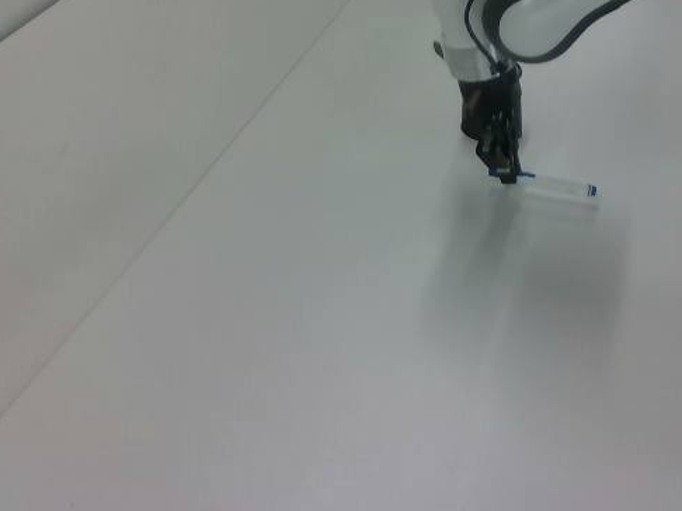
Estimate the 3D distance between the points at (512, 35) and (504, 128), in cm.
22.5
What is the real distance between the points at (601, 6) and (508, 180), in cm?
33.5
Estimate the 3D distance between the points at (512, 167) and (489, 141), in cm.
7.9
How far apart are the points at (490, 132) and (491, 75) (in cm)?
8.5
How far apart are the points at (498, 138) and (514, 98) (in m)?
0.056
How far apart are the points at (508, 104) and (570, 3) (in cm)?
21.9
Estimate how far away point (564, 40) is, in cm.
88.9
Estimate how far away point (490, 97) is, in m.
1.054
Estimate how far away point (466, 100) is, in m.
1.078
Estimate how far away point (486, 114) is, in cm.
107.0
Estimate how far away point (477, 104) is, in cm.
106.8
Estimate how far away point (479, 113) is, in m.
1.075
